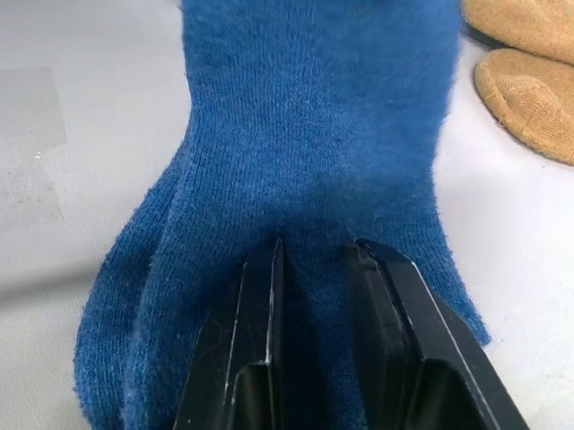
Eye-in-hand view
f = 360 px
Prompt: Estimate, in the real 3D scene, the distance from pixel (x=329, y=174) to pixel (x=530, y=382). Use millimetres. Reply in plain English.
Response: Taking depth into account, pixel (x=329, y=174) and pixel (x=530, y=382) are 84 mm apart.

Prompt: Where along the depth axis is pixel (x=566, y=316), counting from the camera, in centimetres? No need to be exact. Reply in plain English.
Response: Pixel (x=566, y=316) appears at a camera distance of 12 cm.

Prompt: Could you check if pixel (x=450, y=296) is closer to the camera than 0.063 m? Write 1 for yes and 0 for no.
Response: 0

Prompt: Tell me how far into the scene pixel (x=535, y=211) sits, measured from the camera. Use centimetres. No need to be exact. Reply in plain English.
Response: The z-distance from the camera to pixel (x=535, y=211) is 14 cm.

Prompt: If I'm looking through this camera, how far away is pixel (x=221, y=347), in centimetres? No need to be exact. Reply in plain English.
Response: From where the picture was taken, pixel (x=221, y=347) is about 6 cm away.

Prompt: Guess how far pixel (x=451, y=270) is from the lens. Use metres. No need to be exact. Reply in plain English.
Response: Along the camera's viewing axis, pixel (x=451, y=270) is 0.10 m out.

